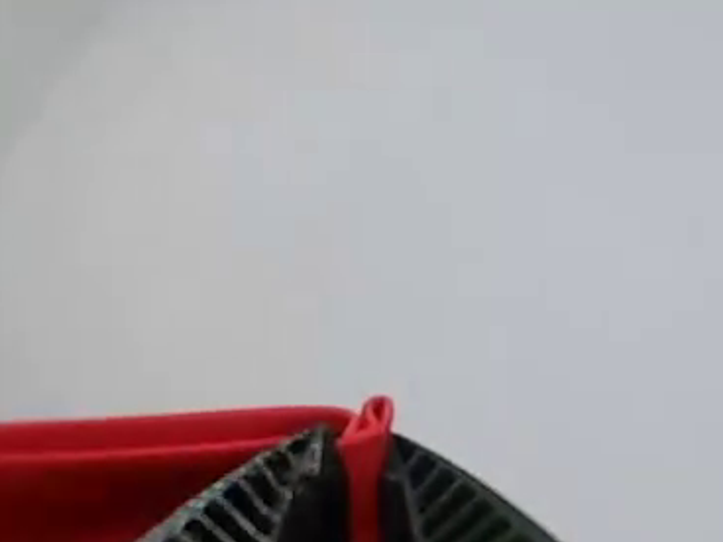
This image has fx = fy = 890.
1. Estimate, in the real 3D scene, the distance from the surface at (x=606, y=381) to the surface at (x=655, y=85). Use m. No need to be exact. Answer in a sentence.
The surface at (x=606, y=381) and the surface at (x=655, y=85) sit about 0.15 m from each other.
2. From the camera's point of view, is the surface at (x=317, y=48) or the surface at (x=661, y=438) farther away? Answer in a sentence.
Measured from the camera, the farther of the surface at (x=661, y=438) and the surface at (x=317, y=48) is the surface at (x=317, y=48).
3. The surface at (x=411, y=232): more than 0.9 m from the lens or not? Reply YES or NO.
NO
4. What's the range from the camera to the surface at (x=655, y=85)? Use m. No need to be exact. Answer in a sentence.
The distance between the lens and the surface at (x=655, y=85) is 0.42 m.
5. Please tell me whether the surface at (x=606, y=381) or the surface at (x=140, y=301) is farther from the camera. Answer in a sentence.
Between the surface at (x=606, y=381) and the surface at (x=140, y=301), the greater distance from the camera belongs to the surface at (x=140, y=301).
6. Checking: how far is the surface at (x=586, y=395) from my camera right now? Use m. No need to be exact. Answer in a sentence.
The z-distance from the camera to the surface at (x=586, y=395) is 0.36 m.
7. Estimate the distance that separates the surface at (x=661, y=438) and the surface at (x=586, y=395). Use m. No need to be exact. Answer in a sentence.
The distance separating the surface at (x=661, y=438) and the surface at (x=586, y=395) is roughly 0.03 m.
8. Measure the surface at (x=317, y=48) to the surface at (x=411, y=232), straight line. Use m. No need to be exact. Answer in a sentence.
Measured point to point, the surface at (x=317, y=48) and the surface at (x=411, y=232) are 0.15 m apart.
